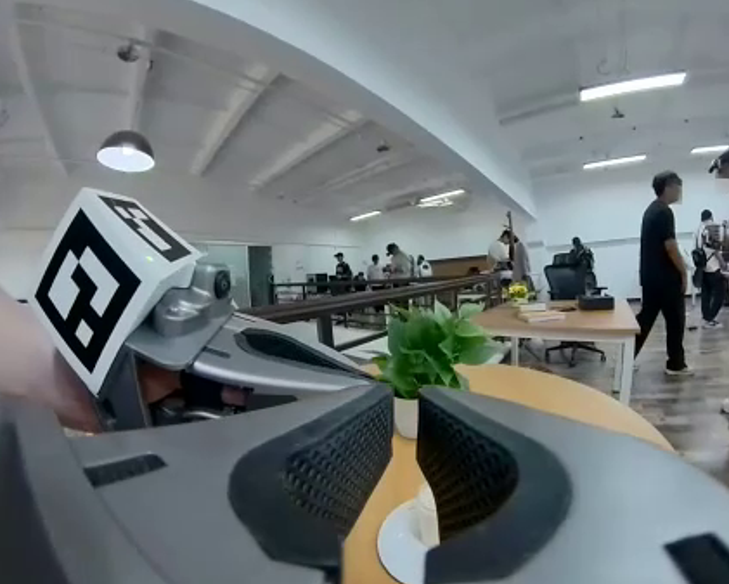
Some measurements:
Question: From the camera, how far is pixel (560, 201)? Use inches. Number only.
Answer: 177.9

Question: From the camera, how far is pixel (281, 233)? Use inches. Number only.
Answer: 251.1

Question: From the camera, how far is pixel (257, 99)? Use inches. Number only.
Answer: 119.3

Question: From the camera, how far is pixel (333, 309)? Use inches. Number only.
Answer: 47.9

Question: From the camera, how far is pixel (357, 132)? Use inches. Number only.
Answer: 149.9

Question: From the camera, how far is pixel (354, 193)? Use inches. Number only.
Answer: 239.8

